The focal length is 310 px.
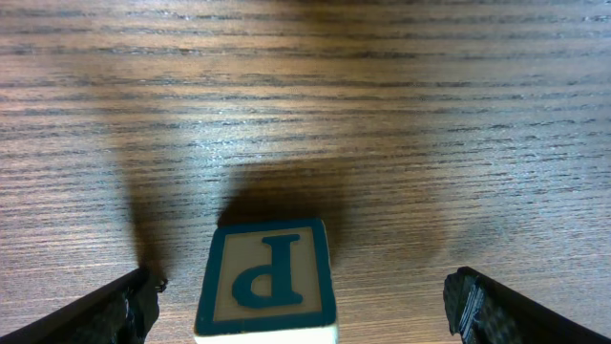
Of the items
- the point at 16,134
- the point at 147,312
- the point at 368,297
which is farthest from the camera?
the point at 368,297

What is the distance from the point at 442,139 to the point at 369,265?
1.95 inches

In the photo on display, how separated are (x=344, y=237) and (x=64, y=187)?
0.240 feet

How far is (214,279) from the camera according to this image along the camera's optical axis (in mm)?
71

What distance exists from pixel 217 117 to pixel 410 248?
7.0 centimetres

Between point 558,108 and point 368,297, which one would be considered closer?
point 558,108

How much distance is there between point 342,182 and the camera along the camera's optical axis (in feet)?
0.254

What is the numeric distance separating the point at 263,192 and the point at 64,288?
0.258 ft

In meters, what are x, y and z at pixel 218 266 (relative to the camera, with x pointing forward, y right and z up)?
(0.074, -0.021, -0.022)

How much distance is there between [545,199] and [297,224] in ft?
0.229

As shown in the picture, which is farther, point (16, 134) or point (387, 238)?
point (387, 238)

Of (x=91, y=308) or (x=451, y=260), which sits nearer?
(x=91, y=308)

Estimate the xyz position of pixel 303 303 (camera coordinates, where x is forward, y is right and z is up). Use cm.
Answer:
(6.5, -0.1, -2.8)

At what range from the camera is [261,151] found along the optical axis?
70 mm

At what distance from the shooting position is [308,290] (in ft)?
0.222

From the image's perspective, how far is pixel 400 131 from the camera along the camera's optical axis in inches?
2.71

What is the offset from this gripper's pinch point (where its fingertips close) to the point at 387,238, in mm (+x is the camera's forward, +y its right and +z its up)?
(-3, 25, 14)

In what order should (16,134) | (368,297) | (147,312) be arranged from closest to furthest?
(16,134) < (147,312) < (368,297)

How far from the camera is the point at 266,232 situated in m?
0.081

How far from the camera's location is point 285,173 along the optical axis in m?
0.075

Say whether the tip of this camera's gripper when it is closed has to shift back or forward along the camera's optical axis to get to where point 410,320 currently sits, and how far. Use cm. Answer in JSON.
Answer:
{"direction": "forward", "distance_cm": 3.3}

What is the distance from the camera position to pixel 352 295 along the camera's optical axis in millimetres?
113

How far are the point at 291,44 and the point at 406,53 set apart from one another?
0.022m

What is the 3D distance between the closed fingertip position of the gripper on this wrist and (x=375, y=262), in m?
0.024

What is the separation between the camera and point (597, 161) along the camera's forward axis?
0.255ft

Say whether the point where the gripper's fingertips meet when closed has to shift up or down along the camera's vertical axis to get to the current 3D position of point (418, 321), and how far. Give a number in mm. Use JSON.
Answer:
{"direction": "down", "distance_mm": 29}

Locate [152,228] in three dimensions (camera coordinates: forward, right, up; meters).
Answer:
(0.084, -0.042, -0.015)
